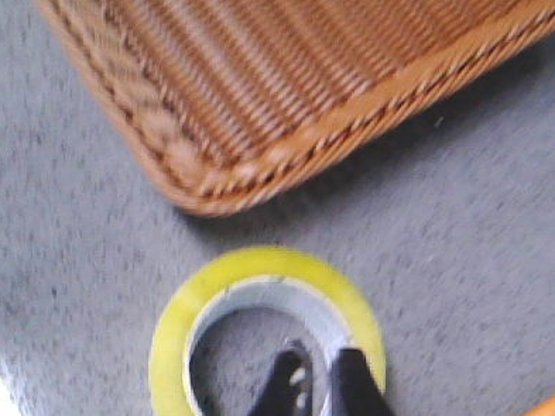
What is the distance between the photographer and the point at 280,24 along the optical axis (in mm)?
421

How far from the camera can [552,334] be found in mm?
389

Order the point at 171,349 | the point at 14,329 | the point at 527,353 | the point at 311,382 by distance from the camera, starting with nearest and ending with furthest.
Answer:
the point at 311,382, the point at 171,349, the point at 14,329, the point at 527,353

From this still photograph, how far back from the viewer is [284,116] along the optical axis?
0.395m

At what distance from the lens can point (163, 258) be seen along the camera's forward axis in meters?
0.375

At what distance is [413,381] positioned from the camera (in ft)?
1.213

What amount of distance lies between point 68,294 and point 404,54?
24.2cm

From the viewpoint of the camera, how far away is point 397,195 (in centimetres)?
40.8

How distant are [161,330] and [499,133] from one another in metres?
0.247

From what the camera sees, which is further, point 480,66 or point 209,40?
point 209,40

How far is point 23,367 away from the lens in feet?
1.140

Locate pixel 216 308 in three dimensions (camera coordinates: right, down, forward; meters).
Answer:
(-0.029, 0.049, 0.338)

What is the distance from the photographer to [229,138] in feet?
1.265

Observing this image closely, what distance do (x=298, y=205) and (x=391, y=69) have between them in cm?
10.4

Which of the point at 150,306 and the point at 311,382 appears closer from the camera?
the point at 311,382

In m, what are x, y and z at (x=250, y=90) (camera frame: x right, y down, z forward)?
(-0.015, -0.068, 0.400)

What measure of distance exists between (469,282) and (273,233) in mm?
117

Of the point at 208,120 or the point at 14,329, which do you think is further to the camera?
the point at 208,120

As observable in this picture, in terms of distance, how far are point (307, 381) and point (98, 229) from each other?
292mm

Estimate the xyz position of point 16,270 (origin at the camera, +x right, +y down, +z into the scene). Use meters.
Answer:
(-0.133, 0.032, 0.363)

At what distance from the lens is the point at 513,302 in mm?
393

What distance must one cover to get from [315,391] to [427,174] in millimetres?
334

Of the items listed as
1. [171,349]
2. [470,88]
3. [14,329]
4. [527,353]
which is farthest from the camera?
[470,88]
